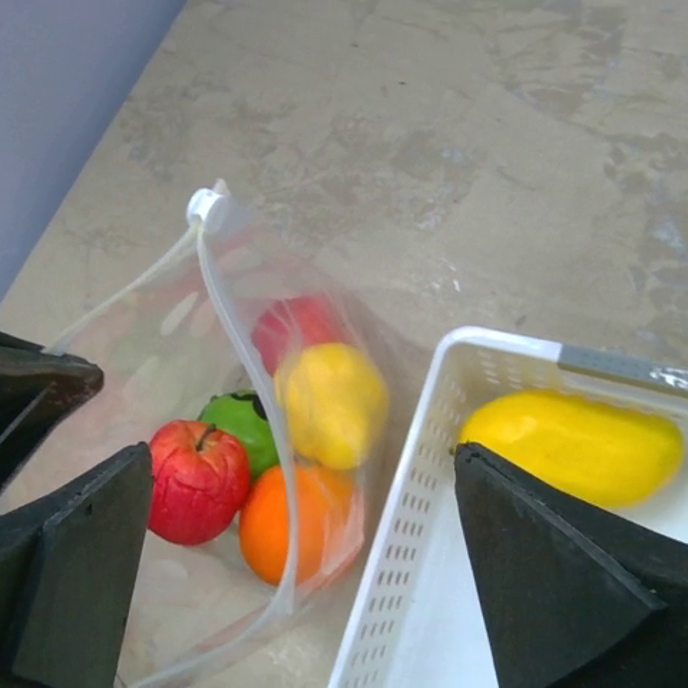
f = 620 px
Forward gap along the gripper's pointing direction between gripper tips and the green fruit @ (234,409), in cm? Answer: approx. 16.6 centimeters
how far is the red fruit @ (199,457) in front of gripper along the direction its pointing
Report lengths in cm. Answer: approx. 11.4 centimeters
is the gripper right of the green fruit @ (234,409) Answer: yep
